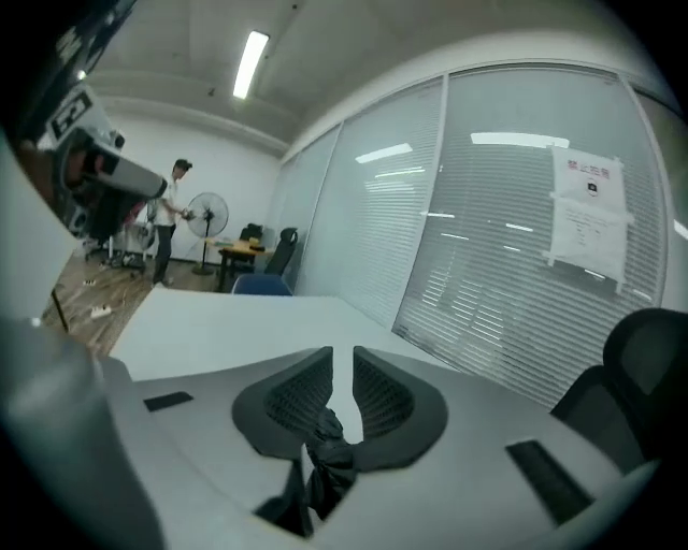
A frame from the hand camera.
Query: If I'm looking through this camera, how far away is point column 278, row 245? Roughly is fine.
Result: 1.7m
Query: how far between point column 197, row 280 and point column 278, row 245
Roughly is fine.
Result: 1.8m
Query: I want to know how far point column 197, row 280 is from the camera. Roughly is fine.
Result: 2.1m
Query: Distance of point column 463, row 303 from the lens? Roughly is fine.
Result: 0.5m
Query: i need the depth for point column 212, row 260
Roughly is fine.
Result: 2.6m
